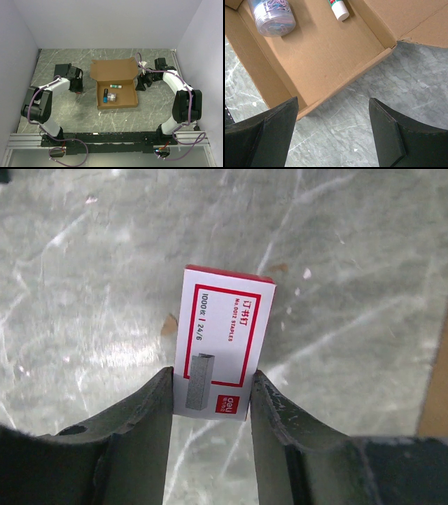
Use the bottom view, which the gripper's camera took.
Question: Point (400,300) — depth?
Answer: 6.3 in

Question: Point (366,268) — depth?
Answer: 6.1 in

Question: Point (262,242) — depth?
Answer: 5.8 in

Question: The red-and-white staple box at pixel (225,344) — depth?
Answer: 4.9 in

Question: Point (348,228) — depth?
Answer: 5.8 in

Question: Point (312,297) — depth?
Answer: 6.2 in

